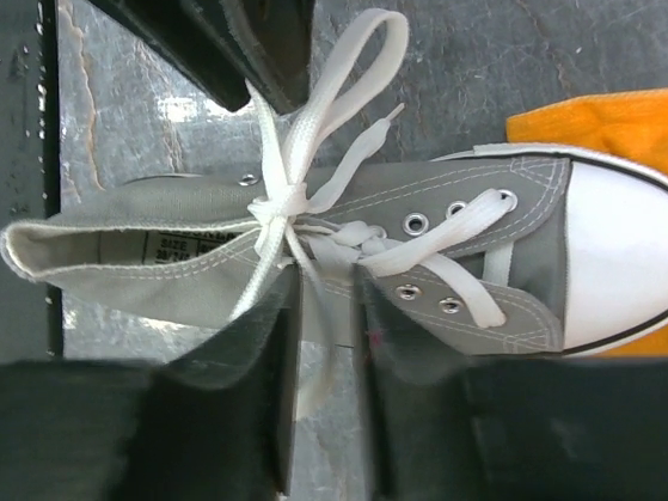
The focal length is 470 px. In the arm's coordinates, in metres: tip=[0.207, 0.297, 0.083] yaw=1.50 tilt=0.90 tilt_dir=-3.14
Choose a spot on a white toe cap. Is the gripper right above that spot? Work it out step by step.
White toe cap: pixel (633, 237)
Where the gripper would land: (326, 279)
Error right in the picture: about 0.107 m
Error up in the picture: about 0.014 m
Picture right, in the arm's axes = (cos(yaw), sin(yaw)) = (cos(1.50), sin(1.50)) = (0.071, 0.997)
Picture up, in the arm's axes = (-sin(yaw), cos(yaw)) = (-0.997, 0.071)
Move = error right * picture right + error up * picture up = 0.107 * (0.071, 0.997) + 0.014 * (-0.997, 0.071) = (-0.006, 0.108) m
Target = tip + move = (0.207, 0.297) + (-0.006, 0.108) = (0.201, 0.405) m
Length of the move = sqrt((-0.006)^2 + 0.108^2) = 0.108 m
Lined up (within 0.02 m)? 0.108 >= 0.02, so no
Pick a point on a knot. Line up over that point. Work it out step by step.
Knot: pixel (288, 202)
Where the gripper would land: (326, 279)
Error right in the picture: about -0.010 m
Error up in the picture: about 0.024 m
Picture right, in the arm's axes = (cos(yaw), sin(yaw)) = (cos(1.50), sin(1.50)) = (0.071, 0.997)
Picture up, in the arm's axes = (-sin(yaw), cos(yaw)) = (-0.997, 0.071)
Move = error right * picture right + error up * picture up = -0.010 * (0.071, 0.997) + 0.024 * (-0.997, 0.071) = (-0.025, -0.008) m
Target = tip + move = (0.207, 0.297) + (-0.025, -0.008) = (0.182, 0.289) m
Length of the move = sqrt((-0.025)^2 + (-0.008)^2) = 0.026 m
Lined up to begin with (within 0.02 m)? 0.026 >= 0.02, so no
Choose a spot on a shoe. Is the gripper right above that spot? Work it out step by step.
Shoe: pixel (514, 249)
Where the gripper would land: (326, 279)
Error right in the picture: about 0.066 m
Error up in the picture: about 0.010 m
Picture right, in the arm's axes = (cos(yaw), sin(yaw)) = (cos(1.50), sin(1.50)) = (0.071, 0.997)
Picture up, in the arm's axes = (-sin(yaw), cos(yaw)) = (-0.997, 0.071)
Move = error right * picture right + error up * picture up = 0.066 * (0.071, 0.997) + 0.010 * (-0.997, 0.071) = (-0.005, 0.067) m
Target = tip + move = (0.207, 0.297) + (-0.005, 0.067) = (0.202, 0.364) m
Length of the move = sqrt((-0.005)^2 + 0.067^2) = 0.067 m
Lined up (within 0.02 m)? 0.067 >= 0.02, so no
